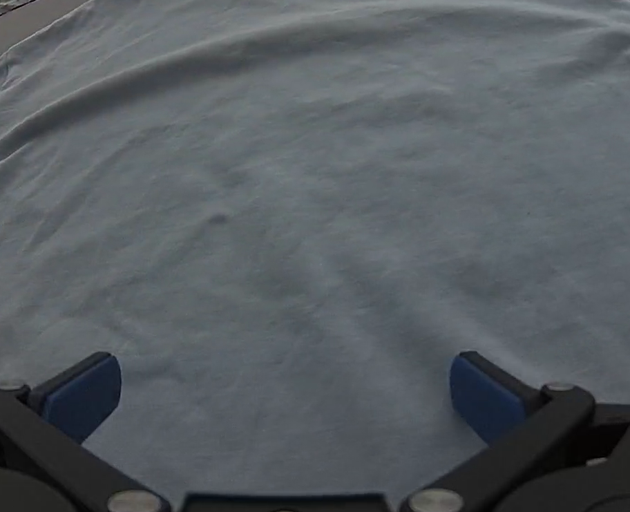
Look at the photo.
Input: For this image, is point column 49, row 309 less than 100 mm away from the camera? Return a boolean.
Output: false
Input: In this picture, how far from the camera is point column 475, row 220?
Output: 191 mm
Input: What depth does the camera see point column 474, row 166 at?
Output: 206 mm
